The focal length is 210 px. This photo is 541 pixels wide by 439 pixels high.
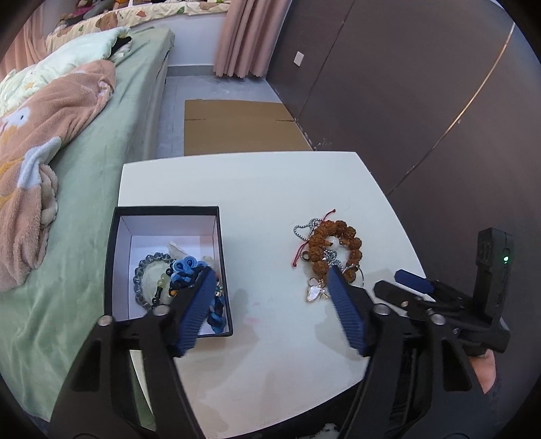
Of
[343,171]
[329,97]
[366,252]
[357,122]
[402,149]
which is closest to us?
[366,252]

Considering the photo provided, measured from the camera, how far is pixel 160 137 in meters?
0.892

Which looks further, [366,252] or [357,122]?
[357,122]

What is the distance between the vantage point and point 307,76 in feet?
3.398

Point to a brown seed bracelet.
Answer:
(338, 241)

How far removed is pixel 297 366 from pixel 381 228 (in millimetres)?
256

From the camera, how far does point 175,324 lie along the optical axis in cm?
6.8

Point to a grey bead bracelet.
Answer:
[143, 267]

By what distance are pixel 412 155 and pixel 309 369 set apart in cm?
72.6

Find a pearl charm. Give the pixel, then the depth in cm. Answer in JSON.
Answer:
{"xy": [314, 291], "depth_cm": 23.2}

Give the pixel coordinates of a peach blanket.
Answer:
(40,135)

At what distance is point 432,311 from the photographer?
11.8cm

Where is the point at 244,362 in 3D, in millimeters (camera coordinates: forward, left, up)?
(171, 26, -148)

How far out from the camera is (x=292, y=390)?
0.163 m

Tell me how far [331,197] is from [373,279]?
145mm

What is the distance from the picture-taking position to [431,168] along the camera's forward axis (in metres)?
0.525

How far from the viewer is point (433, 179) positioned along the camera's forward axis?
52.8 cm

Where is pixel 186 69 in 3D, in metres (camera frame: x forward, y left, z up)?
(1.247, 0.669, 1.167)

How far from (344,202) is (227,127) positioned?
3.051 feet

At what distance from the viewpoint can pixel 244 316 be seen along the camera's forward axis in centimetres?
19.9

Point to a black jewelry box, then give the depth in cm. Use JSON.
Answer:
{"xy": [114, 236], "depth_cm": 15.1}

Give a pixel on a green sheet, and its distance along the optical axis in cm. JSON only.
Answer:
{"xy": [101, 141], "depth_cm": 26.1}

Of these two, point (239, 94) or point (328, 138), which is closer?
point (328, 138)
